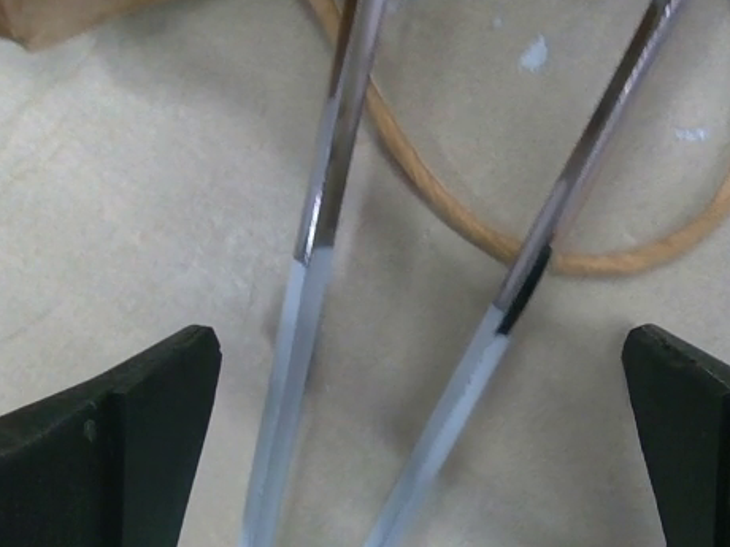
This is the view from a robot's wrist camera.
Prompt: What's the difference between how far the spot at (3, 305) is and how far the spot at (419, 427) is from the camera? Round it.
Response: 3 centimeters

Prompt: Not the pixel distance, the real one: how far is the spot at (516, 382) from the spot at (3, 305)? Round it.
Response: 14 centimeters

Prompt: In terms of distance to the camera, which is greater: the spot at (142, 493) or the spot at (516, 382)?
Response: The spot at (516, 382)

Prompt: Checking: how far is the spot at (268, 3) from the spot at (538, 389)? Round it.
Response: 11 centimeters

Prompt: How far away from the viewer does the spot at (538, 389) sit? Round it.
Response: 15 centimeters

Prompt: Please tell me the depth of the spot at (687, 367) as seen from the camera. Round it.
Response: 11 centimeters

